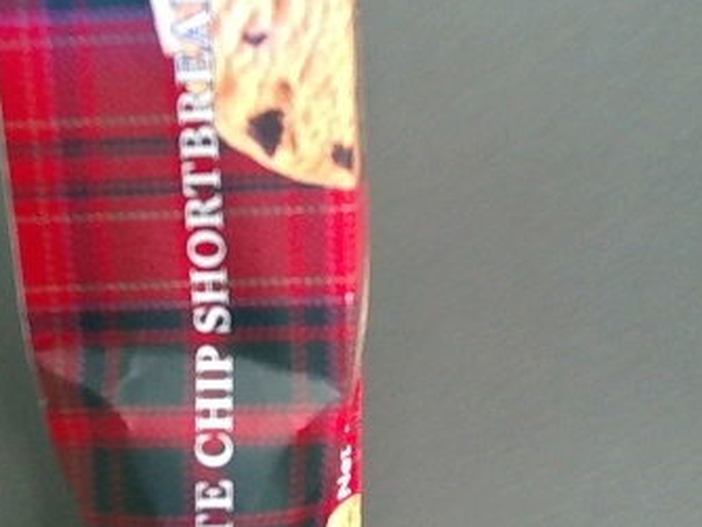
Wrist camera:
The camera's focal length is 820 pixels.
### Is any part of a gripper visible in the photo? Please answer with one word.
No

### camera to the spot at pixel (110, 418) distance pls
The spot at pixel (110, 418) has a depth from the camera of 8.6 centimetres.

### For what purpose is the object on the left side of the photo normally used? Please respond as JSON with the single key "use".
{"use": "packaging and storing chocolate chip shortbread"}

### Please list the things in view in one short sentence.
The photo shows a tartan-patterned shortbread package against a plain grey surface.

